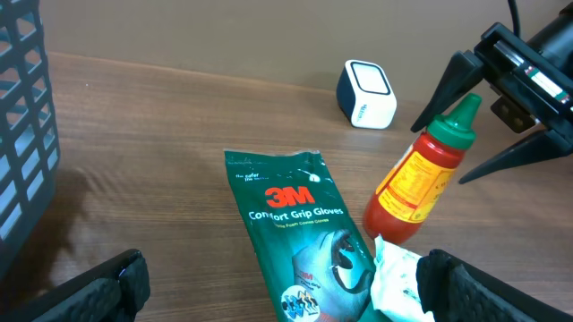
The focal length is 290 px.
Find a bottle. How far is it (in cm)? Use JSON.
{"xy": [413, 186], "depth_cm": 28.8}
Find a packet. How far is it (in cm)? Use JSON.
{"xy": [313, 255], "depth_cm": 27.8}
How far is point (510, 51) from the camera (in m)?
0.217
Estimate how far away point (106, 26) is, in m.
0.504
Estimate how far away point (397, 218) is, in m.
0.306
